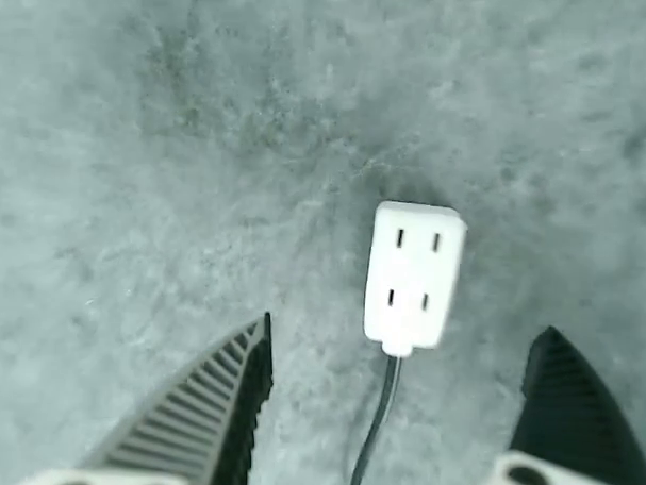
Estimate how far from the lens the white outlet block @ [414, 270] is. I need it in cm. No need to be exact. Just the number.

17

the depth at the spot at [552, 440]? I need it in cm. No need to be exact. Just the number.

8

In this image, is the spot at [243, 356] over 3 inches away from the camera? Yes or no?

yes

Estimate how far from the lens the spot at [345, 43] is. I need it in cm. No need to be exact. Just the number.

17

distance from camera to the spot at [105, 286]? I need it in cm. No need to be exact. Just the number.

21

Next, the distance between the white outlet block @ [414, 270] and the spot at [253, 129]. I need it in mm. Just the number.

79

